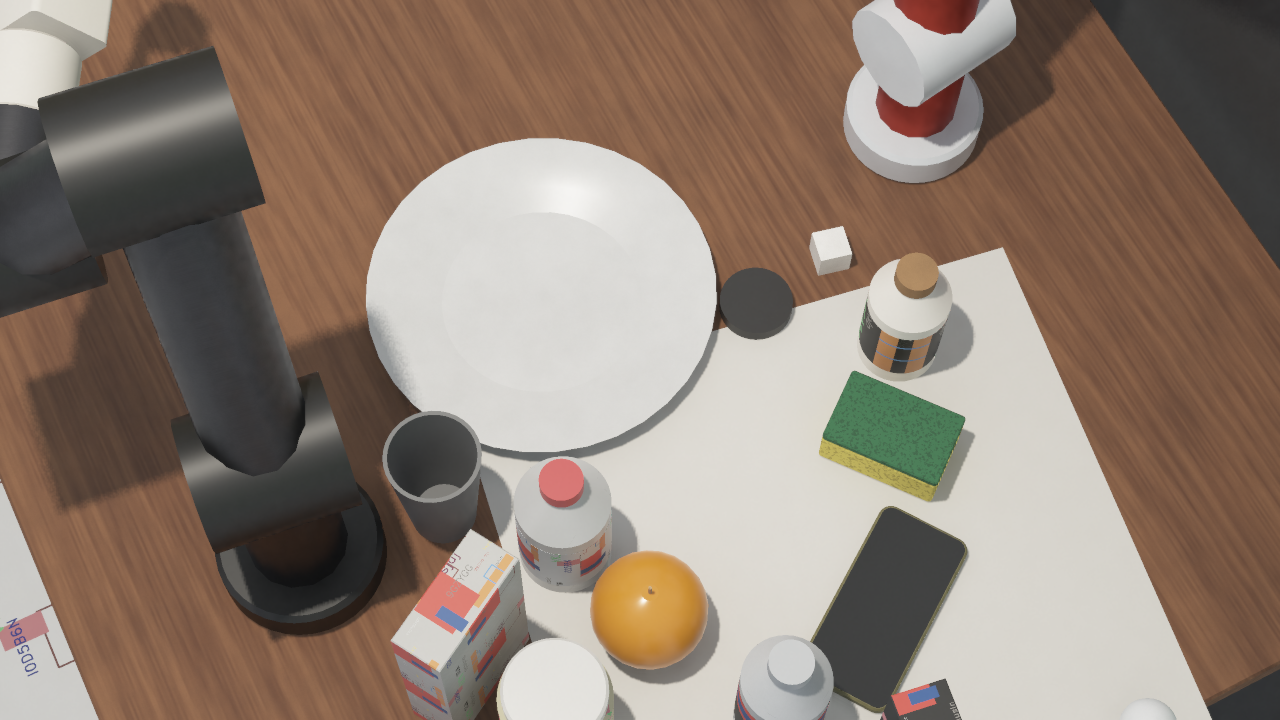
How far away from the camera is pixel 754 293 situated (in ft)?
5.29

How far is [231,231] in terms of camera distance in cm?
119.5

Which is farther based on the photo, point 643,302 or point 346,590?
point 643,302

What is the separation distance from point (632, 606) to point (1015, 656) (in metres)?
0.28

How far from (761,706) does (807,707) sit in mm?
30

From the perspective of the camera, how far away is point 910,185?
1667 mm

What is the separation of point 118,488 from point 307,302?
19.8 centimetres

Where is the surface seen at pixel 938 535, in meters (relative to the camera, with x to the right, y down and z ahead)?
(0.215, 0.127, 1.537)

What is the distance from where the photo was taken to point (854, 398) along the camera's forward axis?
154.8cm

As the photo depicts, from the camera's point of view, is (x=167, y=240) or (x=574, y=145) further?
(x=574, y=145)

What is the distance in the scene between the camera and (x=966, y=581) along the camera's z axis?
1531mm

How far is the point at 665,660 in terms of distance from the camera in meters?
1.46

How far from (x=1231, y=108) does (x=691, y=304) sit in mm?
469

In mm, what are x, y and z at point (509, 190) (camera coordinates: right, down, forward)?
(-101, -131, 1650)

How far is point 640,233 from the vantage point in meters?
1.64

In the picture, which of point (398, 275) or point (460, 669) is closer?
point (460, 669)

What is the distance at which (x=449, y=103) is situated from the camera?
66.69 inches
